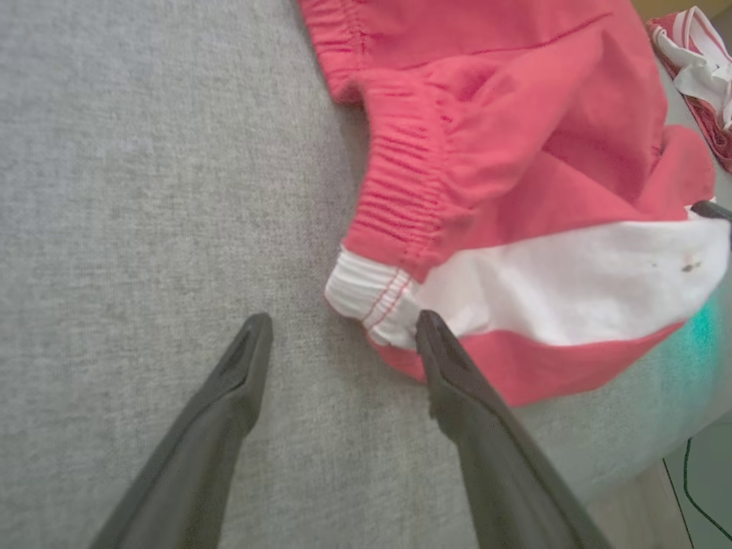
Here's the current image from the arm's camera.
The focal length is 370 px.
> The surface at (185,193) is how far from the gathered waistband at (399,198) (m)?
~0.059 m
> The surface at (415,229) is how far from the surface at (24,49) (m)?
~0.109 m
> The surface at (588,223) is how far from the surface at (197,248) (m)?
~0.114 m
